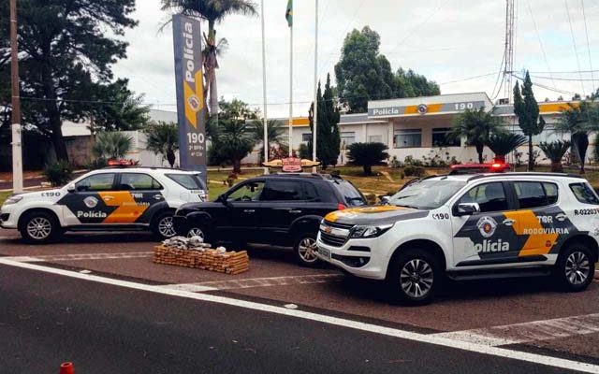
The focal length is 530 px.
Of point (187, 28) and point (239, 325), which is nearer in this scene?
point (239, 325)

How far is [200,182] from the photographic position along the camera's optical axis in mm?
12789

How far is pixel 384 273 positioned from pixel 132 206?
6884 mm

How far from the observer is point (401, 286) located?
7094mm

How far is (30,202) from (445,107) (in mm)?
28838

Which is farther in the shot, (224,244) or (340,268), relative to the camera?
(224,244)

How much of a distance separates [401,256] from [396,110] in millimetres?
30822

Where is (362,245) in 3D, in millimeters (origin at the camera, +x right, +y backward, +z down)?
(843, -7102, 781)

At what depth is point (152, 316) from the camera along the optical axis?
6359 millimetres

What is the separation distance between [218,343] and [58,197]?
776 cm

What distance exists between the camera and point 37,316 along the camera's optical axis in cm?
627

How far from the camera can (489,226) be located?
7559 mm

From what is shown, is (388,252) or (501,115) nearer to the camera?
(388,252)

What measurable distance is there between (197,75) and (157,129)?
46.4ft

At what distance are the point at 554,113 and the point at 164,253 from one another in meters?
32.0

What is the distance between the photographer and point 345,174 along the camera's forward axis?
107ft

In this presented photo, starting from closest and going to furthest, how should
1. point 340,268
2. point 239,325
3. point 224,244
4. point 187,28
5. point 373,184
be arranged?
point 239,325 < point 340,268 < point 224,244 < point 187,28 < point 373,184

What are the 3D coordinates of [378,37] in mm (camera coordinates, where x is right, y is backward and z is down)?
(8882, -59750, -16766)

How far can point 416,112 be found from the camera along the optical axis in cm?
3594

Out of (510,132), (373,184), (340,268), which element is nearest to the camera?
(340,268)

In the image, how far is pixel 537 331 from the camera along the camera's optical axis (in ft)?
20.2

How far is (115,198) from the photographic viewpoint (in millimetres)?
11859

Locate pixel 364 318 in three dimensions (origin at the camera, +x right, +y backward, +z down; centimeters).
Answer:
(80, -652, 161)
